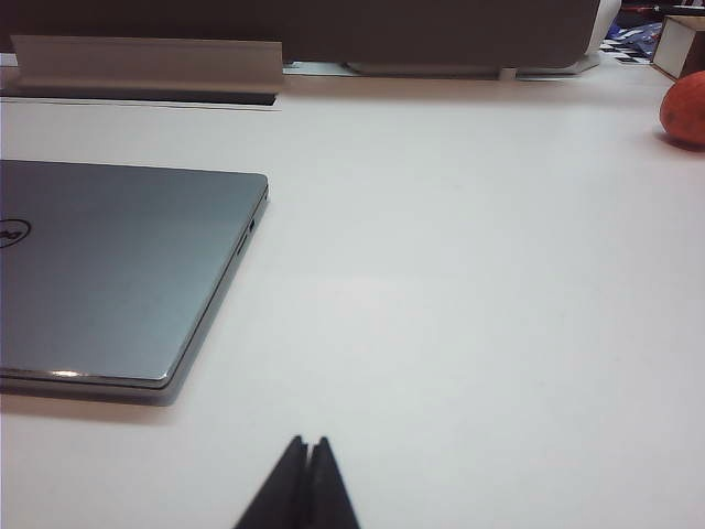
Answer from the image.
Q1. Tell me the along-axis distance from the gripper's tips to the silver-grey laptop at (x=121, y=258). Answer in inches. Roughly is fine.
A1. 8

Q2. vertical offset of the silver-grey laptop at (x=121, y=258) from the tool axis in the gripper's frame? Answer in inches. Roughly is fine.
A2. down by 3

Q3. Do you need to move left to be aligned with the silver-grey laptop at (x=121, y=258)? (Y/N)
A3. Y

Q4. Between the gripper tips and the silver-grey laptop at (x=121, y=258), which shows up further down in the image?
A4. the gripper tips

